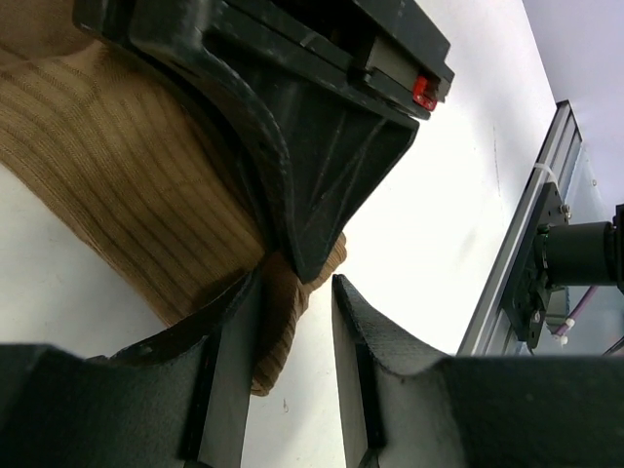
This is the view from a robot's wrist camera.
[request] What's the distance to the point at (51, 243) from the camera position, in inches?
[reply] 5.0in
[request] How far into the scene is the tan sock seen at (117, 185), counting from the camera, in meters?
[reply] 0.137m
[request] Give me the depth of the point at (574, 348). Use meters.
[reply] 0.470m
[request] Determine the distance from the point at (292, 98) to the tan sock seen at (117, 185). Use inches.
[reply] 3.0in
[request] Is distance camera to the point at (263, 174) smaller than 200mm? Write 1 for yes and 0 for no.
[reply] 1
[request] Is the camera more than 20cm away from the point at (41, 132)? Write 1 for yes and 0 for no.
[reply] 0
